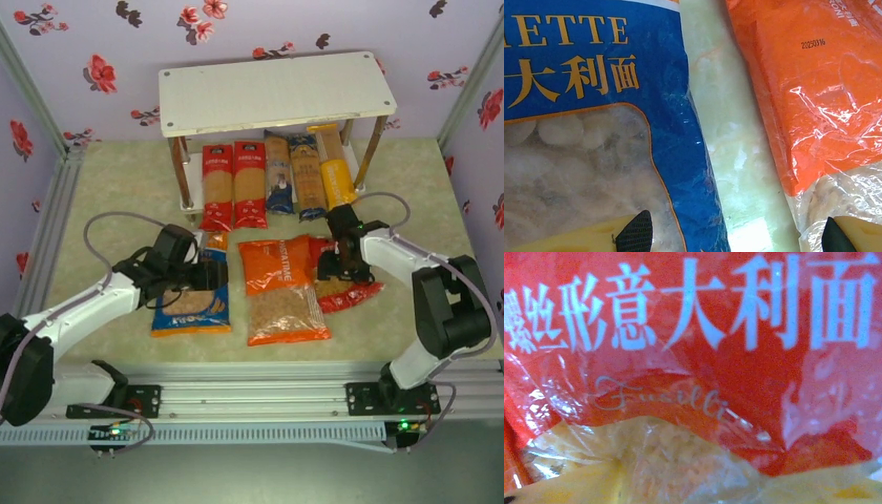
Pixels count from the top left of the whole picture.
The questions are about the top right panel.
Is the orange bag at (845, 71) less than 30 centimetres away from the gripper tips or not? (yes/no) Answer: Yes.
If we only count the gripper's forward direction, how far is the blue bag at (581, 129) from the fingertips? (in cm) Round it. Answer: 3
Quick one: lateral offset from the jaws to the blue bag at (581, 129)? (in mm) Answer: 65 left
